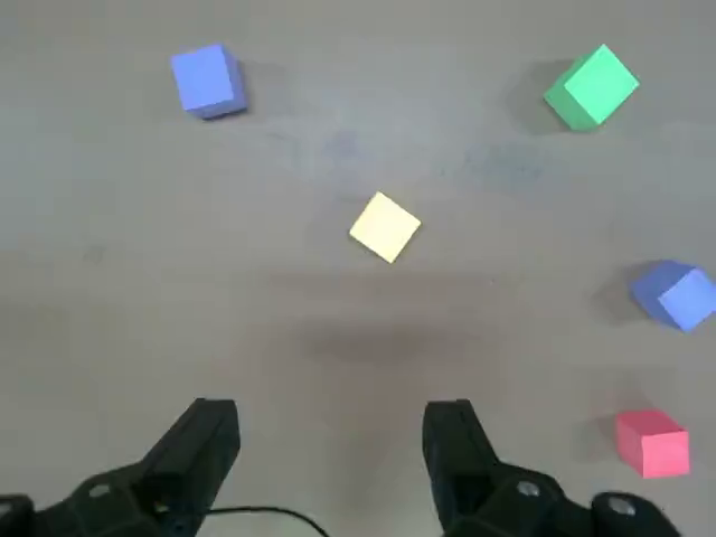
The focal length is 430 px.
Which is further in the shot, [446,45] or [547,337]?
[547,337]

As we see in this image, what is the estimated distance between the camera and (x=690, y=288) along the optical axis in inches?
20.70

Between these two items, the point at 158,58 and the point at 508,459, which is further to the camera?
the point at 508,459

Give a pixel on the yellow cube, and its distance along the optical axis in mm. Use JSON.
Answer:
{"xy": [386, 227], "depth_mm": 502}

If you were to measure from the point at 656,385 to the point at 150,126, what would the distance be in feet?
2.513

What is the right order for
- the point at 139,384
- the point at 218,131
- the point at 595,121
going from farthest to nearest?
the point at 139,384 > the point at 218,131 > the point at 595,121

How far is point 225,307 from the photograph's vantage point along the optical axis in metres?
0.584

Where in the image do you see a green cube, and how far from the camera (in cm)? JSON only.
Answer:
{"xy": [592, 85], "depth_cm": 48.2}

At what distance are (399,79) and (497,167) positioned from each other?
0.164 metres

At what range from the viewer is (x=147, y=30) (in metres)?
0.522

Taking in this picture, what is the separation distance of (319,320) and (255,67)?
0.331 m

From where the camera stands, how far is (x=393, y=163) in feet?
1.803

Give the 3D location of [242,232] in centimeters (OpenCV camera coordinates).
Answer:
(-15.6, -5.4, 56.6)

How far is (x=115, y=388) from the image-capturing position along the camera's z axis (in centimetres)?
60.6

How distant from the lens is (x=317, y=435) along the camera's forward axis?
619 millimetres

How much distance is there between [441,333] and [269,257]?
0.254m

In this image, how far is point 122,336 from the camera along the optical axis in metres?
0.592

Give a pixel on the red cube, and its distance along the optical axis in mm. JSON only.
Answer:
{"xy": [651, 442], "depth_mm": 556}

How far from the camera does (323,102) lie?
0.536m

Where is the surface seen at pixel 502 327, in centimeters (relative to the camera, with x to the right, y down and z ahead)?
(19.3, 7.4, 58.9)
